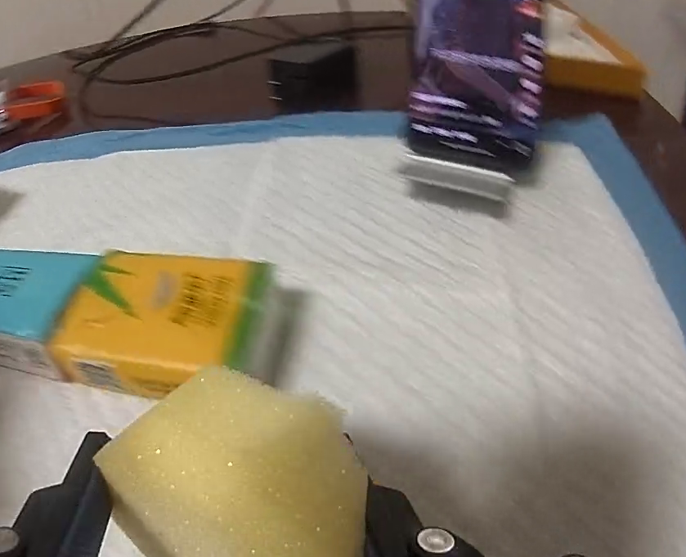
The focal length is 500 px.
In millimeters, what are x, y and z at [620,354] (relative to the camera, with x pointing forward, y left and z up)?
(179, -114, -27)

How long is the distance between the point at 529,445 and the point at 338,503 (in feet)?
0.30

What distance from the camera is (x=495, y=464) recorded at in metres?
0.15

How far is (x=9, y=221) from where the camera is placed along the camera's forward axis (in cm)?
26.6

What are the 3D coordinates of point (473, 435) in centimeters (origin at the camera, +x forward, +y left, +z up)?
(15.7, -4.5, -5.0)

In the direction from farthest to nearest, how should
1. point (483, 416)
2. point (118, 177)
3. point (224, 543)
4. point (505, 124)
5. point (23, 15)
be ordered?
point (23, 15) → point (118, 177) → point (505, 124) → point (483, 416) → point (224, 543)

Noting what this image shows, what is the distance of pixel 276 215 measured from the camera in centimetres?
25.0

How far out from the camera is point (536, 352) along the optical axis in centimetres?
18.2

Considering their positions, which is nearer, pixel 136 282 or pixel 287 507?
pixel 287 507

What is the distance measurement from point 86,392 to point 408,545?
5.59 inches

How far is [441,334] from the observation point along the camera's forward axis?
7.47 inches

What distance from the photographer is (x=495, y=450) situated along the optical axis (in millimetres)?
152

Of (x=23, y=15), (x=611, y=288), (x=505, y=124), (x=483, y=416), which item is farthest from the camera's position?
(x=23, y=15)

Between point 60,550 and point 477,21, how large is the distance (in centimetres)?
27.6

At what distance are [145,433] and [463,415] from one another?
0.356ft

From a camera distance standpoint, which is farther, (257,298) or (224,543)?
(257,298)

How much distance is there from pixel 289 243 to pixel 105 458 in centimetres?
15.4

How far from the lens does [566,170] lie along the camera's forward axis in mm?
280

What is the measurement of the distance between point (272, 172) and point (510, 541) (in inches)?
8.83

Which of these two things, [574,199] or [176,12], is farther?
[176,12]

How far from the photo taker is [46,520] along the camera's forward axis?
6.9cm

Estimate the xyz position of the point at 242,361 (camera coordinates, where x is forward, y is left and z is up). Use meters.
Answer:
(0.152, 0.031, -0.026)

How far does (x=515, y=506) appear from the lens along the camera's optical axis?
5.41 inches
